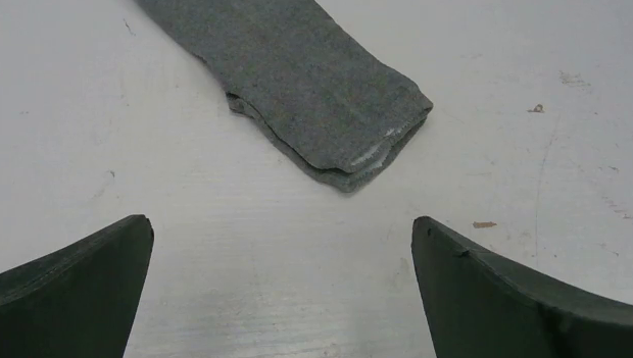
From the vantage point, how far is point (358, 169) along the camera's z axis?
238 mm

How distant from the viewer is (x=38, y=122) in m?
0.26

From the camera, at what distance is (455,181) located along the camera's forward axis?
0.825 feet

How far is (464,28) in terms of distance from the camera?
1.037 feet

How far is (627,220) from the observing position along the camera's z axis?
24.5cm

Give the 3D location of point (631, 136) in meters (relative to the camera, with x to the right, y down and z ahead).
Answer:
(0.191, -0.026, 0.275)

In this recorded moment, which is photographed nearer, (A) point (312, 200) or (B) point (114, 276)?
(B) point (114, 276)

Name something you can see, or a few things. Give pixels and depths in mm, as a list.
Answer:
- grey sock (273, 51): 280 mm

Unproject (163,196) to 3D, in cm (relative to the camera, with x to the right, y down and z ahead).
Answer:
(-8.3, 0.9, 23.6)

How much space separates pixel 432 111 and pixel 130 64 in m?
0.20

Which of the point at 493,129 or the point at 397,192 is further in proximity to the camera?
the point at 493,129

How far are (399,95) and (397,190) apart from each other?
5.9cm

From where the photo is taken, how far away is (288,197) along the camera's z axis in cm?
24.0

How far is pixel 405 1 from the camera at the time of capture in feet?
1.07

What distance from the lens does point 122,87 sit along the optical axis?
0.27 meters

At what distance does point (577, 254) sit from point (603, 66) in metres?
0.15

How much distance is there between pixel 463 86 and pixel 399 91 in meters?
0.05

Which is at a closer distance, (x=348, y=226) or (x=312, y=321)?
(x=312, y=321)
